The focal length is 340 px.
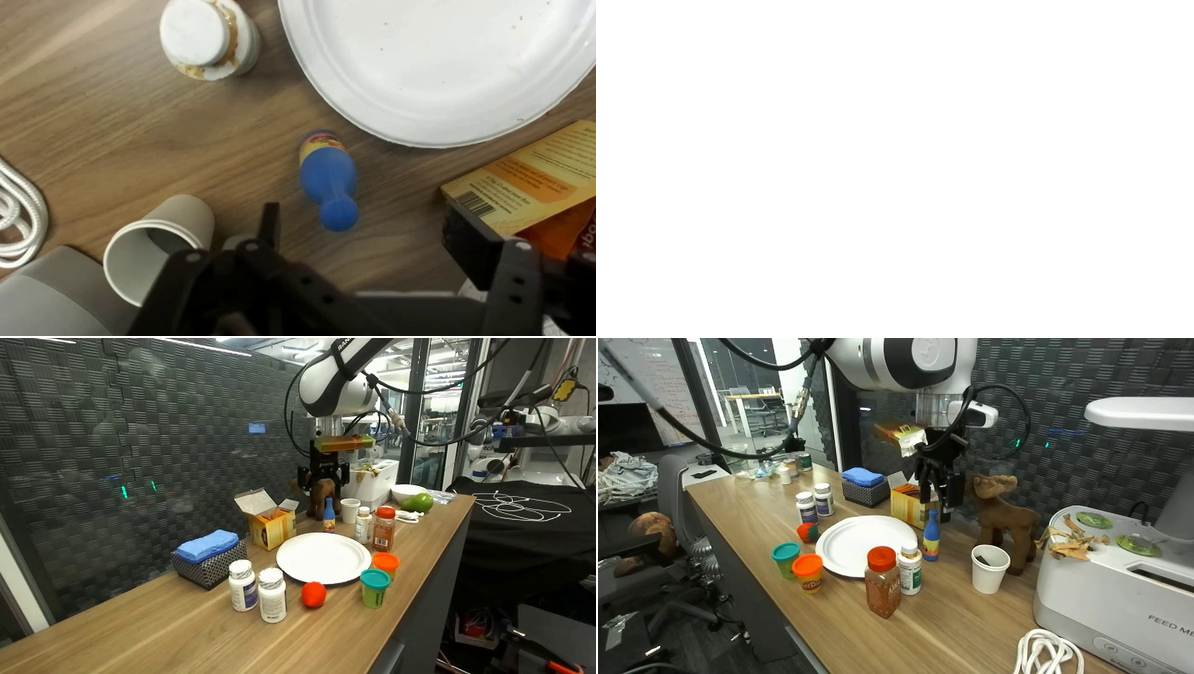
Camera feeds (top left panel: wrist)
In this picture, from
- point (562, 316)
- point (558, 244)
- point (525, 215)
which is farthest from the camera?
point (558, 244)

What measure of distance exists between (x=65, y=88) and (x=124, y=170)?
68 millimetres

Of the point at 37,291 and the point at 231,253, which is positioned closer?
the point at 231,253

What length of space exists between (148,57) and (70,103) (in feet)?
0.217

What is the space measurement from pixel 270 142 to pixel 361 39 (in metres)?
0.095

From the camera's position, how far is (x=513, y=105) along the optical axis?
22.8 cm

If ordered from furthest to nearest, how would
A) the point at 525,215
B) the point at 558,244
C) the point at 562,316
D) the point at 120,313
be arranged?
the point at 120,313 > the point at 558,244 > the point at 525,215 > the point at 562,316

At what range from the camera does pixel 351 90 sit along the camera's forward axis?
0.743 ft

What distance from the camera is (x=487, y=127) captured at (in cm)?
22.8

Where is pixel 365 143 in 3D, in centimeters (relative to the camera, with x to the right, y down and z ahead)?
(4.9, -2.0, 25.3)

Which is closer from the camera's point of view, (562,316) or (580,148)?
(562,316)

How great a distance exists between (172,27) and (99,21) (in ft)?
0.410

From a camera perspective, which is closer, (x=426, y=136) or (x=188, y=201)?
(x=426, y=136)

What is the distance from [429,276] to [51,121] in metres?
0.317

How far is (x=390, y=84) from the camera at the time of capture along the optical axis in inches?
9.34

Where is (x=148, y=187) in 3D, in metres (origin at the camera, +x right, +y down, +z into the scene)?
(-0.116, 0.014, 0.262)

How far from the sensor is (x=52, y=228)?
271 millimetres

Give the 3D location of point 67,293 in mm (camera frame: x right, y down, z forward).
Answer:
(-161, 86, 237)

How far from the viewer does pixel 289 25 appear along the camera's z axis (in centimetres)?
21.1

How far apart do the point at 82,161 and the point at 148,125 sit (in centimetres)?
5.8

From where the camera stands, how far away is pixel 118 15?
0.736 feet

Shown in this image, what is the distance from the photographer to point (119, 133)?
24.8 cm

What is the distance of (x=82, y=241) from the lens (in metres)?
0.275
